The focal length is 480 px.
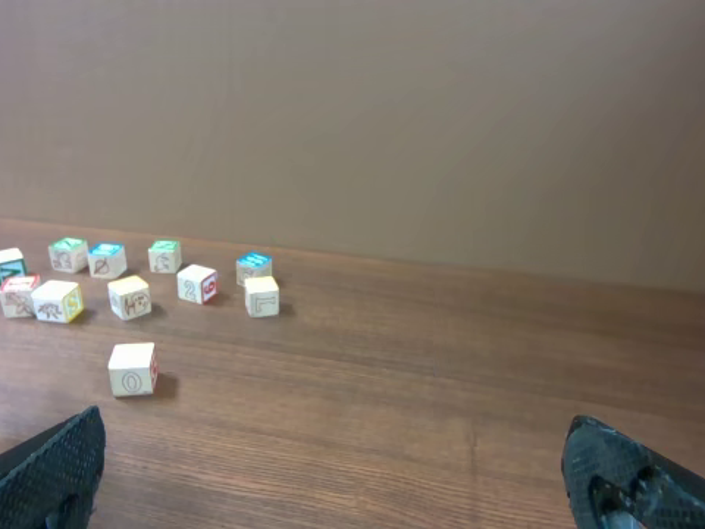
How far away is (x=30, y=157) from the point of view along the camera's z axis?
25.09 inches

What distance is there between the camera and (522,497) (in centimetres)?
31.0

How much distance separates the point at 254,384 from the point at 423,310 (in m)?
0.21

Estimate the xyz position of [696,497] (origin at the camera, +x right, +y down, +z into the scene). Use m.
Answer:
(0.046, 0.031, 0.065)

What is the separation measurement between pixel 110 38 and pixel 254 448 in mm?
516

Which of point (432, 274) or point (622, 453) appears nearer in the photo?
point (622, 453)

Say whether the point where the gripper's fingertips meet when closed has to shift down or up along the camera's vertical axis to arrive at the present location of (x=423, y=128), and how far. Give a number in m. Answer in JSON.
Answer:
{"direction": "up", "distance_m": 0.196}

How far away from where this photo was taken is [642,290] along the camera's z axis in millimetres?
603

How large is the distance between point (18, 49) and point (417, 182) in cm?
52.9

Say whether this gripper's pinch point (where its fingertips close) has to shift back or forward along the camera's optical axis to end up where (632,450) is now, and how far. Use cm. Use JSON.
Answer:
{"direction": "back", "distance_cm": 1.7}

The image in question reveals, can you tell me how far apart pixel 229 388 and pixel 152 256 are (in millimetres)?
238

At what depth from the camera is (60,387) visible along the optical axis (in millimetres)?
366

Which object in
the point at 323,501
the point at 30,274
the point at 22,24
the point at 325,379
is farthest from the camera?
the point at 22,24

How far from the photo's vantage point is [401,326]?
48.6 centimetres

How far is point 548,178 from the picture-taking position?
57.6 cm

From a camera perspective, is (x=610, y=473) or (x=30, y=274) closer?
(x=610, y=473)

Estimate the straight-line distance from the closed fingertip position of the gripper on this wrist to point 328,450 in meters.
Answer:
0.26

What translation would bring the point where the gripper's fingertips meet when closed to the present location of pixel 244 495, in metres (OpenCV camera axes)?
(-0.063, 0.109, 0.198)

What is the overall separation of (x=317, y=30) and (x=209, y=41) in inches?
5.14

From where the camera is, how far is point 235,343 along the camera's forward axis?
1.444 ft

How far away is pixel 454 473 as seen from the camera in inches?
12.68

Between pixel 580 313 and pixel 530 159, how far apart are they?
0.19 m

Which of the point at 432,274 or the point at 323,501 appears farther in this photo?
the point at 432,274

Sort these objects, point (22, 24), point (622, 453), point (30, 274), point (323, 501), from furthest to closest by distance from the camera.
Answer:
point (22, 24)
point (30, 274)
point (323, 501)
point (622, 453)

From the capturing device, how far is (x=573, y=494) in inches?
3.67

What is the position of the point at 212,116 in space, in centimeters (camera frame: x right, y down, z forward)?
(-17.6, -18.5, 58.8)

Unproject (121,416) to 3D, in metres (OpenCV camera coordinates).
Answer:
(-0.171, 0.112, 0.344)
